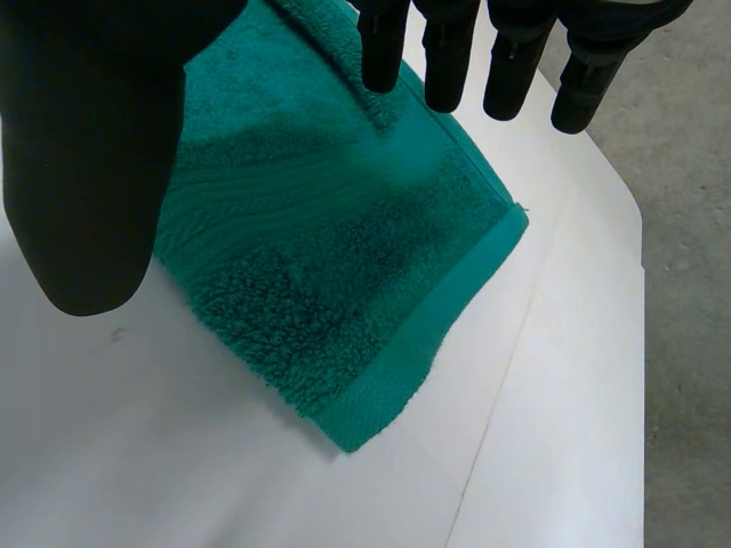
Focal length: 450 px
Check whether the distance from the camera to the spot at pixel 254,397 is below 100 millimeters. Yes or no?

no

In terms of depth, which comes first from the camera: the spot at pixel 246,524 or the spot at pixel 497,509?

spot at pixel 246,524

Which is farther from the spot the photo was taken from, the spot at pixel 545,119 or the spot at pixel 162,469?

spot at pixel 545,119

